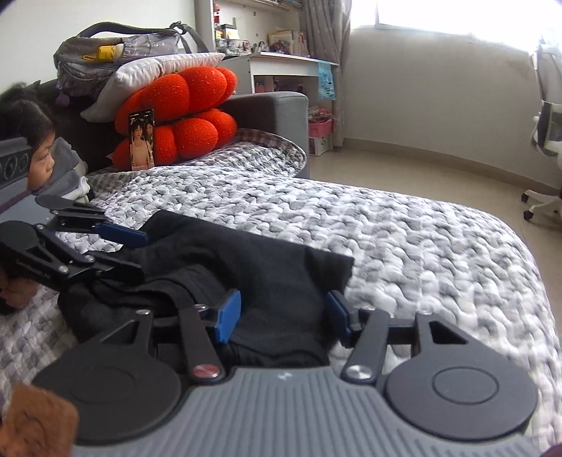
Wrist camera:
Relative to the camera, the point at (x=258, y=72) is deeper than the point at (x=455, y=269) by 0.98 m.
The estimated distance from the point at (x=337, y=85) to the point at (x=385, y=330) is 2.15 m.
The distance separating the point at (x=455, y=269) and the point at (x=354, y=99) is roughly 2.08 m.
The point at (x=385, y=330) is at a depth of 0.07 m.
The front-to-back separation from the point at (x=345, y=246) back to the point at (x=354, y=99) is 1.65 m.
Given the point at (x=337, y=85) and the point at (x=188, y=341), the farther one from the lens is the point at (x=337, y=85).
